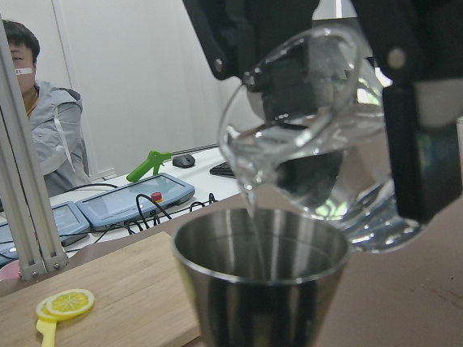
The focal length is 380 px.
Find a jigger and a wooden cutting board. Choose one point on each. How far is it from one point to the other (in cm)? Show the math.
Jigger: pixel (264, 296), depth ~ 14.4 cm
Wooden cutting board: pixel (142, 308), depth ~ 46.7 cm
Gap in the image plane ~ 17.7 cm
Depth gap = 46.7 - 14.4 = 32.3 cm
Distance = sqrt(gap in the image plane**2 + depth gap**2) = sqrt(17.7**2 + 32.3**2) = 36.8 cm
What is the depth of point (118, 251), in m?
0.61
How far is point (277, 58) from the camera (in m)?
0.13
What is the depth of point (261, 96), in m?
0.13
